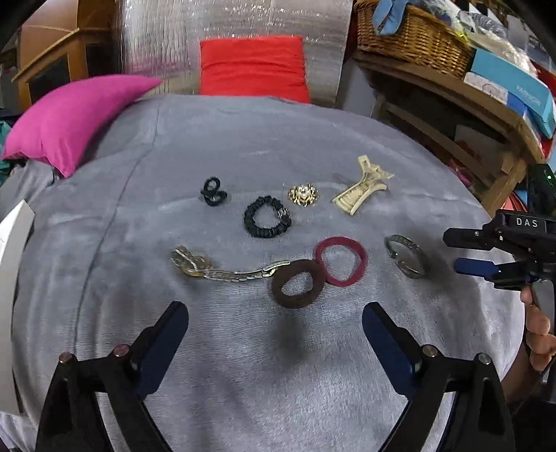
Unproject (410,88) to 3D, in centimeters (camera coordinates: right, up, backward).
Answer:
(65.3, 69.4, -80.6)

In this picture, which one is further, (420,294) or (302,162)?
(302,162)

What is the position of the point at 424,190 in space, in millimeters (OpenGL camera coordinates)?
(271, 70, -347)

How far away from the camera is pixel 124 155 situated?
376mm

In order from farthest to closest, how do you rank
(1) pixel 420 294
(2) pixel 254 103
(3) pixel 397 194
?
(2) pixel 254 103 > (3) pixel 397 194 > (1) pixel 420 294

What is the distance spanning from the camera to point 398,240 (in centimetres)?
24.4

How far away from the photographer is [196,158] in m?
0.360

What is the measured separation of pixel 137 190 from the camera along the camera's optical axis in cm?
29.1

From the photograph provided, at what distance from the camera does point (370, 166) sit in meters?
0.280

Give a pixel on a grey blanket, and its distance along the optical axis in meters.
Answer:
(237, 375), 0.138 meters

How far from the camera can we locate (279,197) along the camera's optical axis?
28.2 cm

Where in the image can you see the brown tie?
(298, 284)

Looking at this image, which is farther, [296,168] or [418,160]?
[418,160]

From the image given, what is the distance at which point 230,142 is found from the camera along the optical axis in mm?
406

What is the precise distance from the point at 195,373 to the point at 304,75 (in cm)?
92.8

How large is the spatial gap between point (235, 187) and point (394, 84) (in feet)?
3.476

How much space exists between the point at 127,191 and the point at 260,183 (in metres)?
0.210

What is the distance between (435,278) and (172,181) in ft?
1.226

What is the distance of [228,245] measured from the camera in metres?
0.225
